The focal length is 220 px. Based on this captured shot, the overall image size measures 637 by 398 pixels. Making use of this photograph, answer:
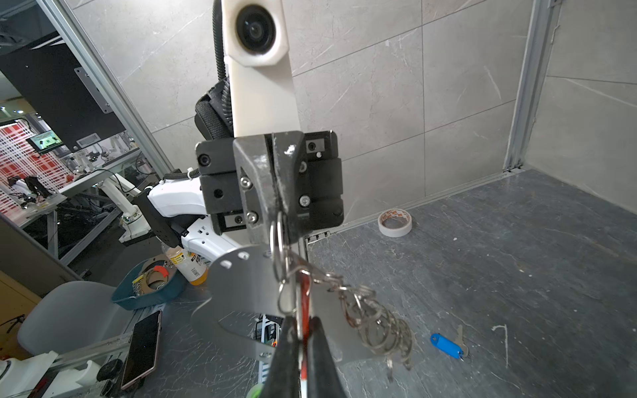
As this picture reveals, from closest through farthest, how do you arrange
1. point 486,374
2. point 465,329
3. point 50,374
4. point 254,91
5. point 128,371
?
point 254,91
point 486,374
point 465,329
point 128,371
point 50,374

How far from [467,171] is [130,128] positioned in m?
1.008

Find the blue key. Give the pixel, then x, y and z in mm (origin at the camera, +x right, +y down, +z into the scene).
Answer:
(446,346), at (251, 243, 393)

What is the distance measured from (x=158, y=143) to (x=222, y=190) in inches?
22.84

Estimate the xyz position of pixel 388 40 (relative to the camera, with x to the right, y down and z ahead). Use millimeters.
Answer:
(209, -365, 548)

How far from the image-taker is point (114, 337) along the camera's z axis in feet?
2.064

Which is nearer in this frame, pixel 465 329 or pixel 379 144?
pixel 465 329

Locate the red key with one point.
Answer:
(304, 299)

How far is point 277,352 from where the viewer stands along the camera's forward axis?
73 mm

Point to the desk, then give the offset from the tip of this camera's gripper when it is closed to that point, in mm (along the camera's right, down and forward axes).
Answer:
(517, 276), offset (430, 95, 354)

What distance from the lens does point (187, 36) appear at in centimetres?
50.7

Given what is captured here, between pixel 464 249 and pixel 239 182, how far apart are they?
58.3cm

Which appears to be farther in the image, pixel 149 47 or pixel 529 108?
pixel 529 108

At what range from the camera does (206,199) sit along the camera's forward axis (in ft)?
0.515

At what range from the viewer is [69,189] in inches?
26.37

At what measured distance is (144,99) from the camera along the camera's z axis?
0.557m

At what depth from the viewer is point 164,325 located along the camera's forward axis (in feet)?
2.067

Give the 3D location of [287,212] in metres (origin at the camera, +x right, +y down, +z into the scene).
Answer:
(-0.007, 0.005, 0.090)

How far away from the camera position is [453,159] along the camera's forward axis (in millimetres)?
721

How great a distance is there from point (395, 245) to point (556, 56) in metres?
0.594
